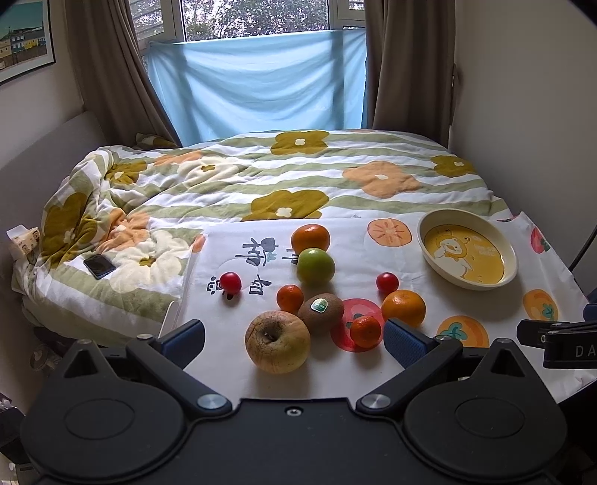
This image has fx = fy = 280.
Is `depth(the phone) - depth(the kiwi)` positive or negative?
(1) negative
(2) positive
(2)
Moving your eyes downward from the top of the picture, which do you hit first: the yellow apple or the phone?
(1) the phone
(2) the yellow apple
(1)
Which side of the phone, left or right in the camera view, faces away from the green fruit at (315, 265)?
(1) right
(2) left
(2)
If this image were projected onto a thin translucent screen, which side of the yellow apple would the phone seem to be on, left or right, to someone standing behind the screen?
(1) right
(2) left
(1)
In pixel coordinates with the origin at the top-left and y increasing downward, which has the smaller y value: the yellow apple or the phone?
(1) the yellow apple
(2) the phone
(2)
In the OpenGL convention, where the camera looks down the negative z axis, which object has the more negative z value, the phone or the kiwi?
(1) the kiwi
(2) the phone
(2)
